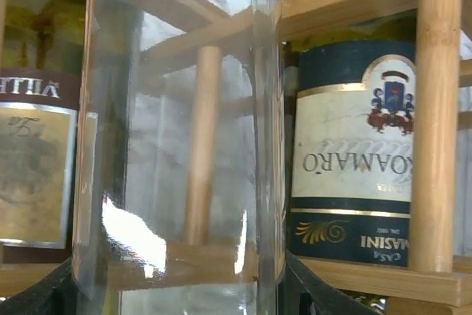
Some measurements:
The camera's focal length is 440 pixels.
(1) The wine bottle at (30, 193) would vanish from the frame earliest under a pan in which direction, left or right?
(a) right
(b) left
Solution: (a) right
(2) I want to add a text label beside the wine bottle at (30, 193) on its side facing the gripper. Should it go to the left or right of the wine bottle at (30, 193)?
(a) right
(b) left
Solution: (a) right
